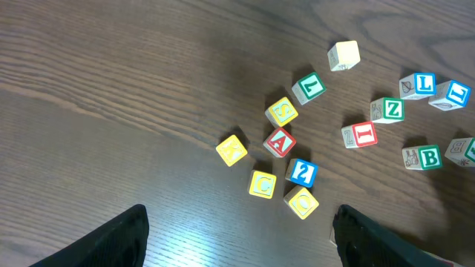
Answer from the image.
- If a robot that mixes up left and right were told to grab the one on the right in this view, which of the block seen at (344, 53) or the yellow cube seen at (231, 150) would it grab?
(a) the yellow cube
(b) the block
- a
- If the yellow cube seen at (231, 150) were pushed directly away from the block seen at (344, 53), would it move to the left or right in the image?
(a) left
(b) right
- a
